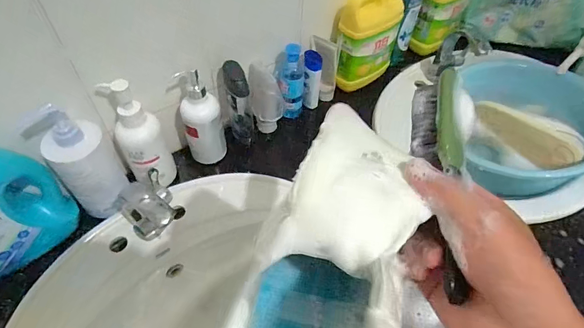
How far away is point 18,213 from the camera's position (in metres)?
0.53

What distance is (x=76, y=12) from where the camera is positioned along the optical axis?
0.49m

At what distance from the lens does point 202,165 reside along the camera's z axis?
0.71 m

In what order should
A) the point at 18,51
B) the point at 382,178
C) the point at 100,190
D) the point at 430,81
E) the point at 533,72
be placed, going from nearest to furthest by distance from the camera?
the point at 382,178 → the point at 18,51 → the point at 100,190 → the point at 533,72 → the point at 430,81

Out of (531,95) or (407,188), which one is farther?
(531,95)

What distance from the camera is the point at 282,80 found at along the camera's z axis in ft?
2.38

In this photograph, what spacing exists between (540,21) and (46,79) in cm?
103.0

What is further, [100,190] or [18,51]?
[100,190]

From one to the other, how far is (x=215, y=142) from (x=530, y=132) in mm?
587

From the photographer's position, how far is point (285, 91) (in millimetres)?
737

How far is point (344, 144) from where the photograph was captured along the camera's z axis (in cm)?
23.6

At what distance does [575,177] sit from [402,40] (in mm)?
449

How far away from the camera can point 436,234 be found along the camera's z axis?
24.0 cm

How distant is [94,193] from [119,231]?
8.1cm

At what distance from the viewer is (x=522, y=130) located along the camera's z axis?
711 mm

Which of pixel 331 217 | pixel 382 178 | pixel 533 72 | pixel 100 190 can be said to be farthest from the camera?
pixel 533 72

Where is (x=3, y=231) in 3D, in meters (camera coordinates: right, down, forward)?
(-0.397, 0.092, 0.513)

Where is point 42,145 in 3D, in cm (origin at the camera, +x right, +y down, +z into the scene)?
(-34.9, -2.5, 52.0)

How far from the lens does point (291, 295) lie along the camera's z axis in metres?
0.25

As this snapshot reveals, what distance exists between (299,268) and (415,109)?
149 mm

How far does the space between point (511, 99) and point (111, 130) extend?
799 mm

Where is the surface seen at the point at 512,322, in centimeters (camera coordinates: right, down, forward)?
(11.7, 8.4, 19.8)

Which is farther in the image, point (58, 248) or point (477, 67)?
point (477, 67)
